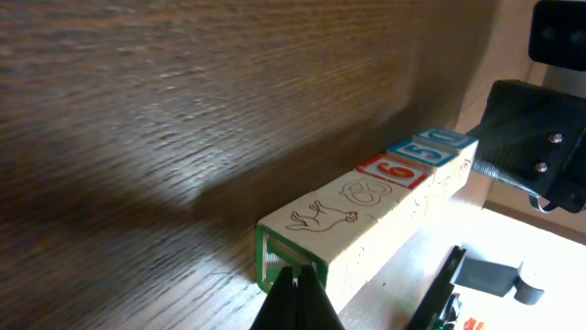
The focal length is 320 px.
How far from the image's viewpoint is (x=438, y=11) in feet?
0.572

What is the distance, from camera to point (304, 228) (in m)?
0.105

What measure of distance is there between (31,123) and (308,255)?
7.2cm

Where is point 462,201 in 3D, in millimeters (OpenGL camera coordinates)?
(247, -53, -455)

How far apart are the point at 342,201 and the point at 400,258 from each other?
184 millimetres

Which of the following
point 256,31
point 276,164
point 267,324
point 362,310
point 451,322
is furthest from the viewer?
point 451,322

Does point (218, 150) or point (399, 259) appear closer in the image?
point (218, 150)

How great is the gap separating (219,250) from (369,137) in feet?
0.302

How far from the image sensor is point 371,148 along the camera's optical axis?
0.526 feet

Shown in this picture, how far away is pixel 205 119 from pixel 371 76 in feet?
0.279

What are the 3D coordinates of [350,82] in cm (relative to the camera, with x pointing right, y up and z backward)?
(2.3, 3.3, -12.7)

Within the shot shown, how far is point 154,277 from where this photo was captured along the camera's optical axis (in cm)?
8.3

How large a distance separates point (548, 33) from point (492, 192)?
72.3cm

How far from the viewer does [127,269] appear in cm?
7.6

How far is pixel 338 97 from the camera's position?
0.123 meters

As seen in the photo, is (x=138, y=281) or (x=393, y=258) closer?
(x=138, y=281)

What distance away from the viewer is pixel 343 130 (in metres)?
0.134

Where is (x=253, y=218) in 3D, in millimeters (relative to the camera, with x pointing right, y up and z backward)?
(-13, -18, -106)

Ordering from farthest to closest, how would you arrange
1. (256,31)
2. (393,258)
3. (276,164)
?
(393,258) > (276,164) > (256,31)

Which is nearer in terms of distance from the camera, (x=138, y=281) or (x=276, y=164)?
(x=138, y=281)

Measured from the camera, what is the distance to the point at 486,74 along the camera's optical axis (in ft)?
1.060

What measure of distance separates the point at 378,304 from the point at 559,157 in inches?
6.84

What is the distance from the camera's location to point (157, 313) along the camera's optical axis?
0.087m
